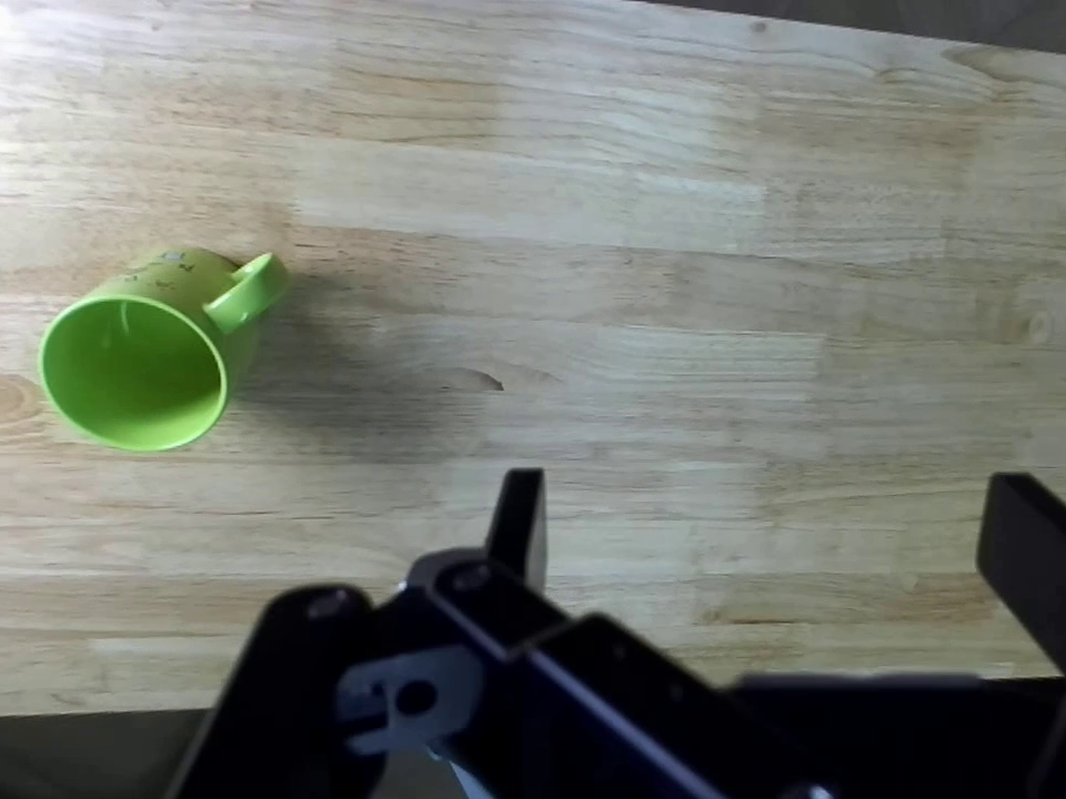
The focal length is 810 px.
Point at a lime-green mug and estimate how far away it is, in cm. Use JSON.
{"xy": [157, 344], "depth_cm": 49.0}
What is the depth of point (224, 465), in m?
0.535
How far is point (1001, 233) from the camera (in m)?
0.550
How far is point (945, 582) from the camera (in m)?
0.682
